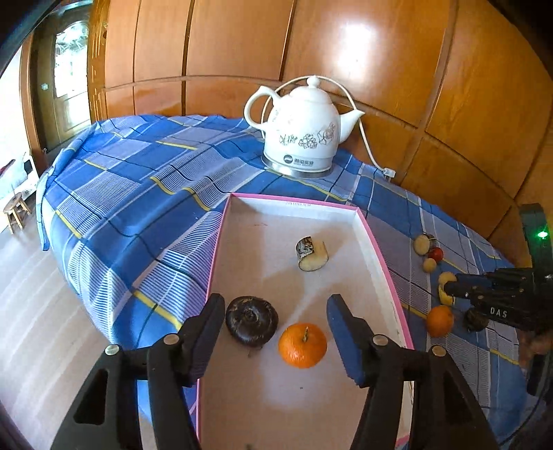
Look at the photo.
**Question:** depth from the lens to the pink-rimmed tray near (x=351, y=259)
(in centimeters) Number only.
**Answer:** 26.0

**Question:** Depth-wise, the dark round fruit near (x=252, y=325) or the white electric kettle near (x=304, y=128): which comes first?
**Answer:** dark round fruit

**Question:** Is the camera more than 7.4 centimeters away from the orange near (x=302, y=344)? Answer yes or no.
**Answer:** yes

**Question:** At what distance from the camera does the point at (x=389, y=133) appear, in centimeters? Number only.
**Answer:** 43.0

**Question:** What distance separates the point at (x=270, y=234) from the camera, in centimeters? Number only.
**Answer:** 27.1

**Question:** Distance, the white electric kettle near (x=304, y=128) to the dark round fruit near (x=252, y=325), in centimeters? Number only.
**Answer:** 32.2

